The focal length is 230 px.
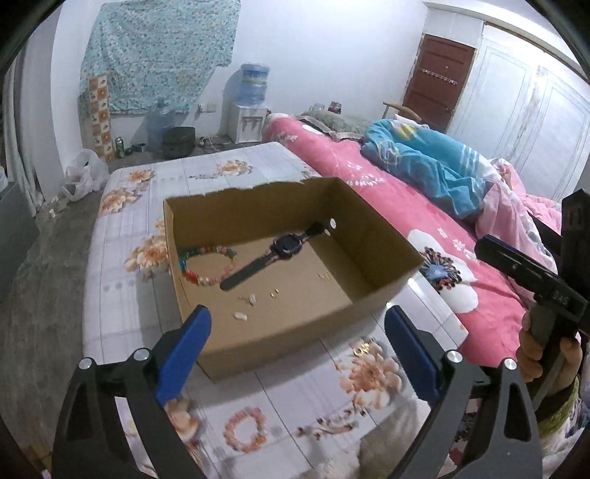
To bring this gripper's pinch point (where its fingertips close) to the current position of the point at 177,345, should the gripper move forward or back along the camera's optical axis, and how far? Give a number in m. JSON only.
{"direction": "back", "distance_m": 0.057}

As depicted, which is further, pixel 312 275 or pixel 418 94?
pixel 418 94

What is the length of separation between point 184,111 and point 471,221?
2083 millimetres

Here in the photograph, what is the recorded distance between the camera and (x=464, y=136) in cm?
179.5

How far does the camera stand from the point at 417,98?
2146mm

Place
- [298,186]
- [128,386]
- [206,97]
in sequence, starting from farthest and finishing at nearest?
1. [206,97]
2. [298,186]
3. [128,386]

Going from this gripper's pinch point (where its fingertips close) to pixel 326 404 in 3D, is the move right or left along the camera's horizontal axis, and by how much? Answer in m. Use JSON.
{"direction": "right", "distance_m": 0.038}

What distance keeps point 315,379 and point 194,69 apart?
2.13 metres

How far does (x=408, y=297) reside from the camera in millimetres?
360

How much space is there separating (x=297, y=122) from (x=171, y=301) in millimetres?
823

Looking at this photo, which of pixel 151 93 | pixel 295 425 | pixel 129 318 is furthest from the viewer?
pixel 151 93

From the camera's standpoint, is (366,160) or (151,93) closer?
(366,160)

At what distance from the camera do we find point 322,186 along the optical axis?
1.293 feet

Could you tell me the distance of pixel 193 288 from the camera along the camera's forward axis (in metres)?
0.31

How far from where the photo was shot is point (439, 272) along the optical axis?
1.303ft

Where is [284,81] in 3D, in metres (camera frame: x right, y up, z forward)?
(-0.100, 1.571, 1.711)

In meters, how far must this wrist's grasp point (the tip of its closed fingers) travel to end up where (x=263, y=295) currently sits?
0.20

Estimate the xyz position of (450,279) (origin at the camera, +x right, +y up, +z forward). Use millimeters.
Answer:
(314, -63, 382)

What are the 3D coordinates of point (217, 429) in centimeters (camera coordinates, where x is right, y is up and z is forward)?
(-8.8, -20.4, 18.3)

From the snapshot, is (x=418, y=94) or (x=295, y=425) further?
(x=418, y=94)

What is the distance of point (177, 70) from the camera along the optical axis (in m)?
1.23

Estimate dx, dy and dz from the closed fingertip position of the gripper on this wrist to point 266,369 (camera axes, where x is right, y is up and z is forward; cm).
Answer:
(-3.5, -11.5, 12.0)

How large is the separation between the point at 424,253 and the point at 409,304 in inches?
5.39

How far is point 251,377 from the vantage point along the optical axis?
0.786 feet

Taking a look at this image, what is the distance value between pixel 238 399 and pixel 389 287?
0.729ft

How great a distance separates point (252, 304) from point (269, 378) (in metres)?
0.11

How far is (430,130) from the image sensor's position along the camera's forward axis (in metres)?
0.69
